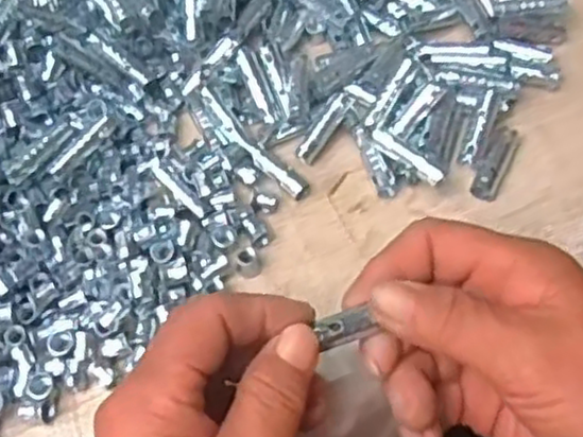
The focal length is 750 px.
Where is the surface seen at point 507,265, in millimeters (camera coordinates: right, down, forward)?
(75, 16, 276)

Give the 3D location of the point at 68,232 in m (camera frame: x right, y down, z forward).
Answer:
(-0.108, 0.007, 0.356)

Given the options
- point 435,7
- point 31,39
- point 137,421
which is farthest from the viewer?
point 435,7

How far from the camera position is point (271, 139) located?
38.3 centimetres

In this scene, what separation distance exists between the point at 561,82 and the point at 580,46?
0.026 meters

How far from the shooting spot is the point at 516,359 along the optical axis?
0.256 metres

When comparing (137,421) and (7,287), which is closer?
(137,421)

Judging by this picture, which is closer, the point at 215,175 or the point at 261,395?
the point at 261,395

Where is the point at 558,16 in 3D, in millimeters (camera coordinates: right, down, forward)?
(140, -107, 405)

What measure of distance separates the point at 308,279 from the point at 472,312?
10.2 cm

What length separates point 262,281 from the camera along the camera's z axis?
0.353 meters

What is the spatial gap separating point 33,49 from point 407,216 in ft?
0.666

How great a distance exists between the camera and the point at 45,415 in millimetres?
320

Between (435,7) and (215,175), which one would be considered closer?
(215,175)

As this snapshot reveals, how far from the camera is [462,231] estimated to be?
28.7cm

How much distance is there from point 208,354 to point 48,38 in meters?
0.205

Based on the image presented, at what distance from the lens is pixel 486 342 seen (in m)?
0.259

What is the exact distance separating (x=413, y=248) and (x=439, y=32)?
0.164m

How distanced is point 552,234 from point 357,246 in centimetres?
8.8

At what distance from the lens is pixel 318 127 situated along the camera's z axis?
374 millimetres

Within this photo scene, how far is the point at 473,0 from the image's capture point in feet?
1.332

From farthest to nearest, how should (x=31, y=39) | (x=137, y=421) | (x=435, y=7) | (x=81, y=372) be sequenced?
(x=435, y=7) > (x=31, y=39) > (x=81, y=372) > (x=137, y=421)

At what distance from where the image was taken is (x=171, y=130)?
385 mm
